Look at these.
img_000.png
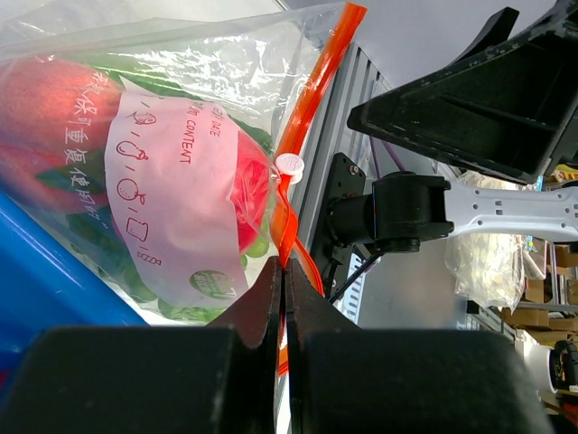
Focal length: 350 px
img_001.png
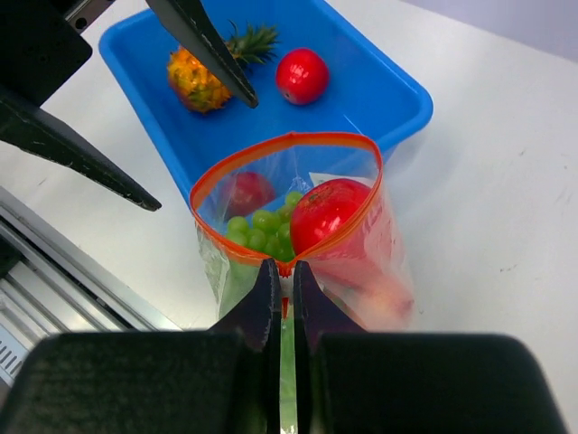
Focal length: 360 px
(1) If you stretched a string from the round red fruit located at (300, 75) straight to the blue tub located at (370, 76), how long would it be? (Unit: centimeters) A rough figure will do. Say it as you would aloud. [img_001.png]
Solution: Eleven centimetres
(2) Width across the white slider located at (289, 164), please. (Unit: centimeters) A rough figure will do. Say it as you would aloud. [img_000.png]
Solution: One centimetre
